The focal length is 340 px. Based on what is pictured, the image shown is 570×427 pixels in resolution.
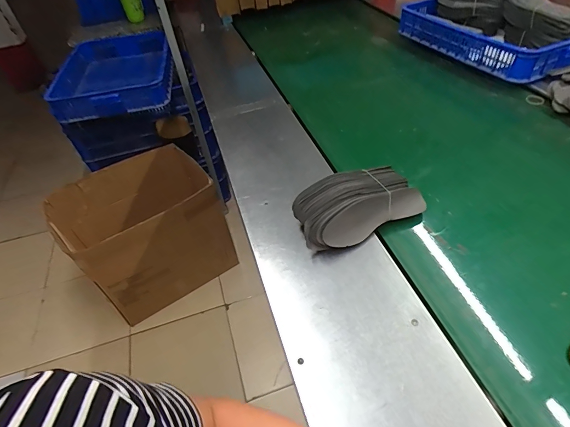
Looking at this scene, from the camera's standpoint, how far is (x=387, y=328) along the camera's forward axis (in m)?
0.55

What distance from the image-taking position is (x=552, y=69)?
3.419ft

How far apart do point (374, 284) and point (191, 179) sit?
45.11 inches

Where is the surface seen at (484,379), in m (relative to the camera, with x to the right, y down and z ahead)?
(0.298, 0.248, 0.508)

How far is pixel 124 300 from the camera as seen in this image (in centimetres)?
133.1

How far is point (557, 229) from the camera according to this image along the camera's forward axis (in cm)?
70.6

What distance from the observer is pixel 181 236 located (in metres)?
1.29

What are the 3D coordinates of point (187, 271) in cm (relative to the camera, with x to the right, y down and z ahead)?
(-40.3, 24.1, 139.8)

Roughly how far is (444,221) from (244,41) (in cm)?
171.2

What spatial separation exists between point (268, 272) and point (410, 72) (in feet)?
3.19

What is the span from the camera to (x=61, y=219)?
124.3 centimetres

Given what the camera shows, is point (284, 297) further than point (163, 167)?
No

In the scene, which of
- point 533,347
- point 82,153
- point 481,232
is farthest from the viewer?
point 82,153

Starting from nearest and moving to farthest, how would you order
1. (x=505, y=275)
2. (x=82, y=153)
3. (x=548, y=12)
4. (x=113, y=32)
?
(x=505, y=275) < (x=548, y=12) < (x=82, y=153) < (x=113, y=32)

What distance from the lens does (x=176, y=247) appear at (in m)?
1.32

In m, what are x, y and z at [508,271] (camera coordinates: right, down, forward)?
(0.413, 0.107, 0.627)

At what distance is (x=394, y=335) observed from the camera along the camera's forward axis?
0.54 m

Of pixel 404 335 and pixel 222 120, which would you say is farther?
pixel 222 120

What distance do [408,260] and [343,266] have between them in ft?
0.41

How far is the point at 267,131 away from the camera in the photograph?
99.0 centimetres

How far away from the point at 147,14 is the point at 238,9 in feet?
1.99

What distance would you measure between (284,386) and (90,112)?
1.27 m

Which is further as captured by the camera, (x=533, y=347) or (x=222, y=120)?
(x=222, y=120)
